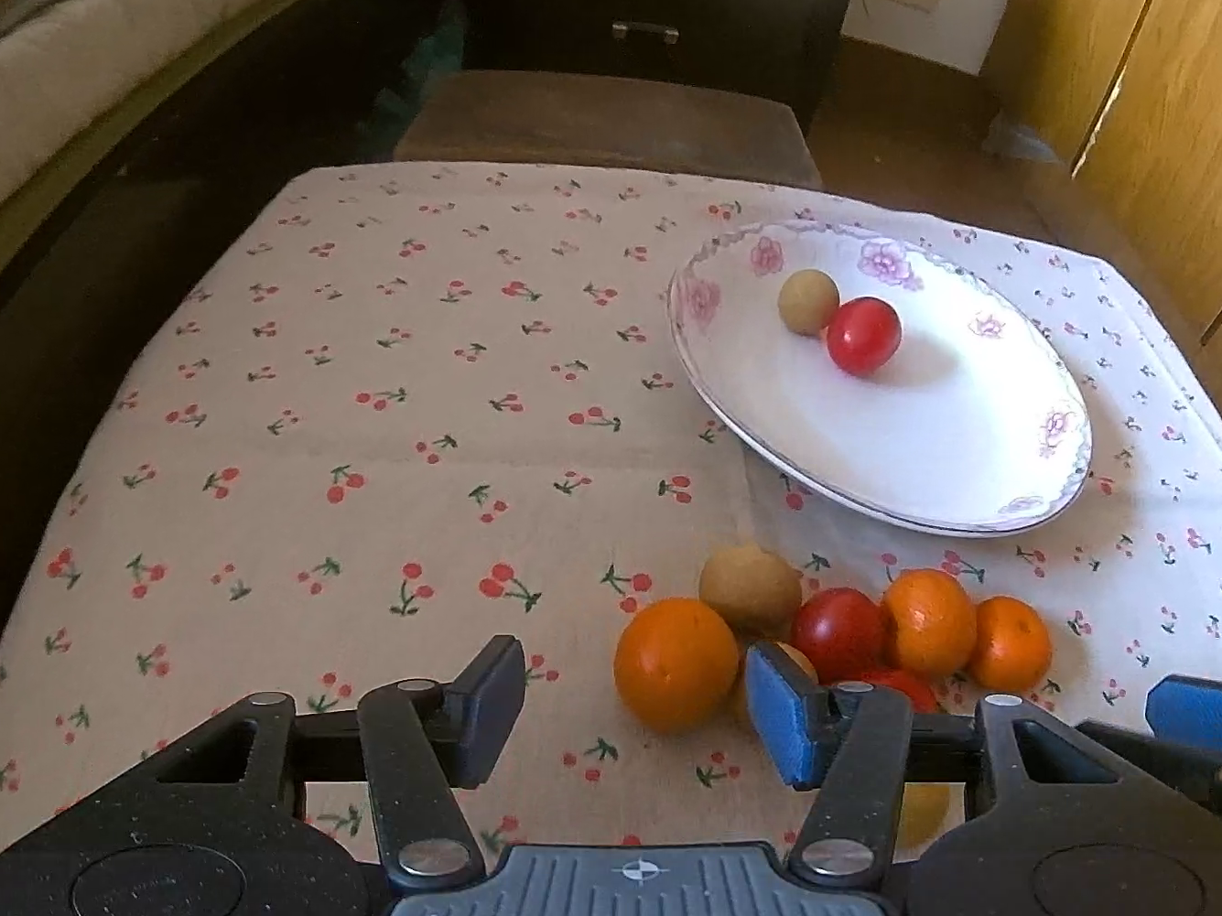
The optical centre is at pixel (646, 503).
> Provide the 3D position vector of the mandarin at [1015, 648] in the camera's frame, axes x forward, y right, z up, in centimetres.
(19.0, 11.9, -4.7)
